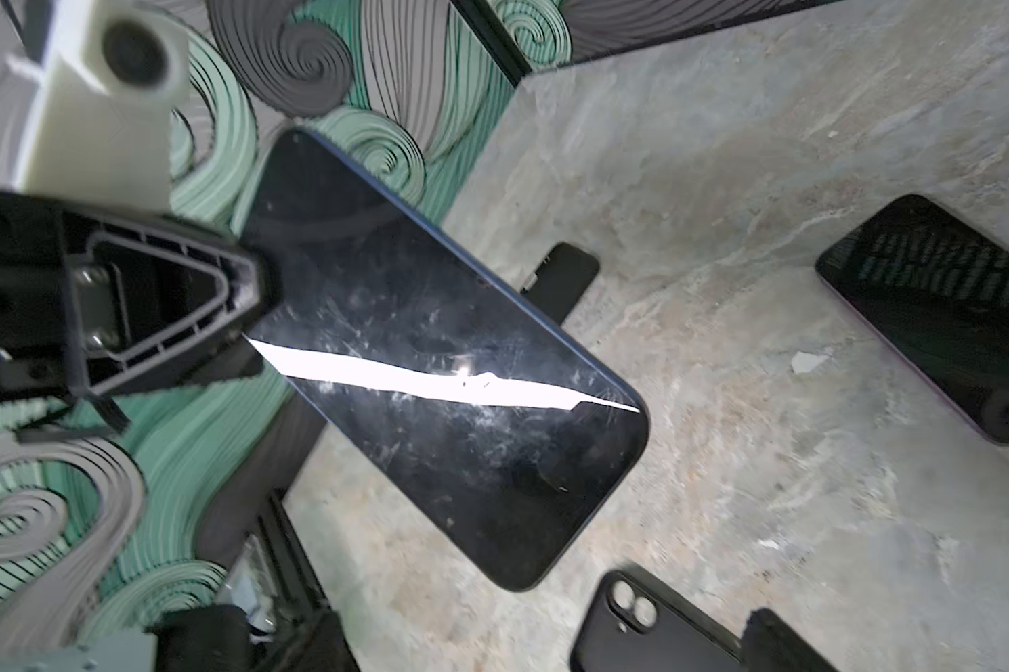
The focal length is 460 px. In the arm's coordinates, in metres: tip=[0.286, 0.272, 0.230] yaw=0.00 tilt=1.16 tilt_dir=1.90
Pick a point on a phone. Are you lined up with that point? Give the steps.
Phone: at (433, 312)
Spot straight below the gripper: (782, 669)
Error right in the image ~ -0.024 m
Error up in the image ~ 0.082 m
Image right, in the arm's axes = (cos(yaw), sin(yaw)) = (cos(0.00), sin(0.00)) = (1.000, 0.000)
Image up, in the arm's axes = (-sin(yaw), cos(yaw)) = (0.000, 1.000)
Move = error right * image right + error up * image up = -0.024 * (1.000, 0.000) + 0.082 * (0.000, 1.000) = (-0.024, 0.082) m
Goal = tip + move = (0.286, 0.272) + (-0.024, 0.082) = (0.262, 0.354) m
Length of the move = sqrt((-0.024)**2 + 0.082**2) = 0.085 m
Lined up (within 0.02 m)? 0.085 >= 0.02, so no
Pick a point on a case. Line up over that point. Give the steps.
Case: at (651, 664)
Spot straight below the gripper: (782, 669)
Error right in the image ~ -0.075 m
Error up in the image ~ 0.005 m
Image right, in the arm's axes = (cos(yaw), sin(yaw)) = (cos(0.00), sin(0.00)) = (1.000, 0.000)
Image up, in the arm's axes = (-sin(yaw), cos(yaw)) = (0.000, 1.000)
Move = error right * image right + error up * image up = -0.075 * (1.000, 0.000) + 0.005 * (0.000, 1.000) = (-0.075, 0.005) m
Goal = tip + move = (0.286, 0.272) + (-0.075, 0.005) = (0.211, 0.277) m
Length of the move = sqrt((-0.075)**2 + 0.005**2) = 0.075 m
Lined up before moving (within 0.02 m)? 0.075 >= 0.02, so no
